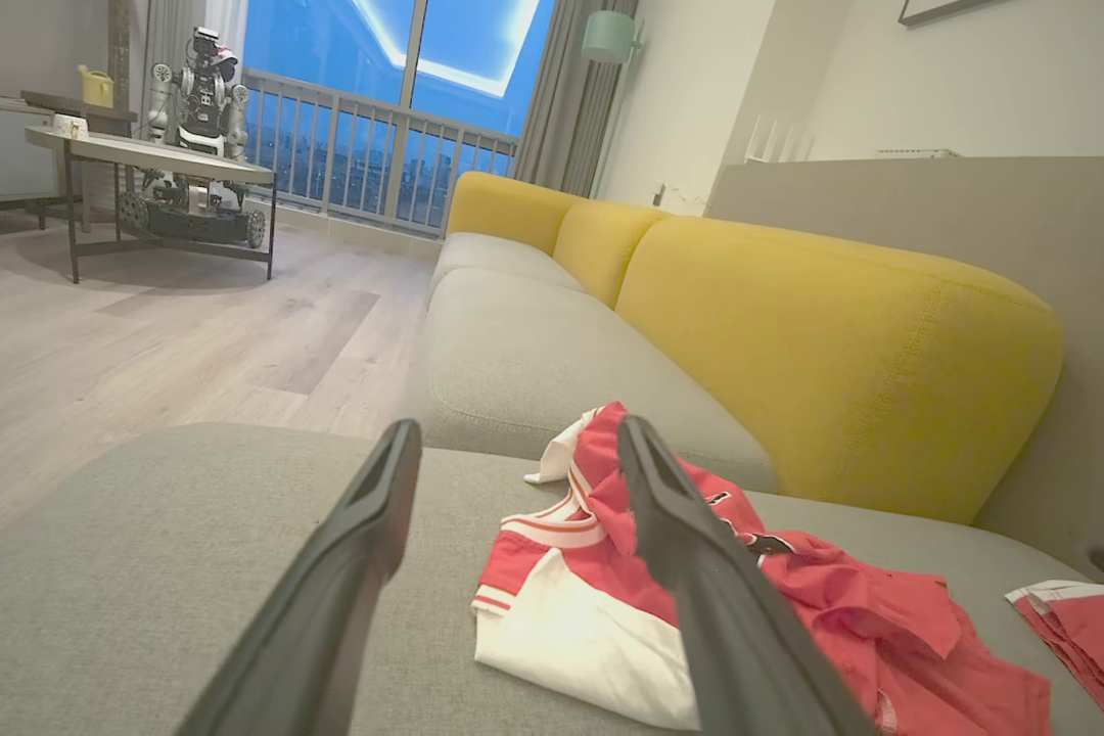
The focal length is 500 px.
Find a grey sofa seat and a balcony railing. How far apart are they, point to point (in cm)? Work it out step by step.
Grey sofa seat: pixel (72, 635), depth ≈ 23.6 cm
Balcony railing: pixel (367, 156), depth ≈ 330.2 cm
Offset across the image ≈ 161.6 cm
Depth offset = 330.2 - 23.6 = 306.6 cm
Total distance = √(offset across the image² + depth offset²) = √(161.6² + 306.6²) = 346.6 cm
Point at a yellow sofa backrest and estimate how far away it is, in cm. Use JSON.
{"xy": [871, 351], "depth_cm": 66.3}
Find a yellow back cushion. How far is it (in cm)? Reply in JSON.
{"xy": [603, 226], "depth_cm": 187.6}
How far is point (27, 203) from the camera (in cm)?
210.0
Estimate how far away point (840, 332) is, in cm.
71.5
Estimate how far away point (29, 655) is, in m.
0.222
